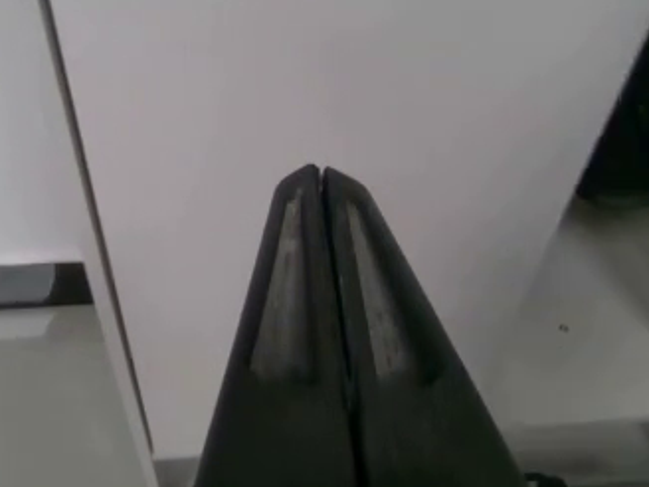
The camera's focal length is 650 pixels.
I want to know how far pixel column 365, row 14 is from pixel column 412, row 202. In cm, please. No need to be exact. About 11 cm
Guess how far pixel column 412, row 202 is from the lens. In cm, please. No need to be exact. About 33 cm
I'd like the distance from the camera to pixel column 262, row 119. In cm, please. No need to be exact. About 28 cm
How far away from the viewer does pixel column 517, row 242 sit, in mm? About 358 mm
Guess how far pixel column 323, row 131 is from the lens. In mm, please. About 287 mm
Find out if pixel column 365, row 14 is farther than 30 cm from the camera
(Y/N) N
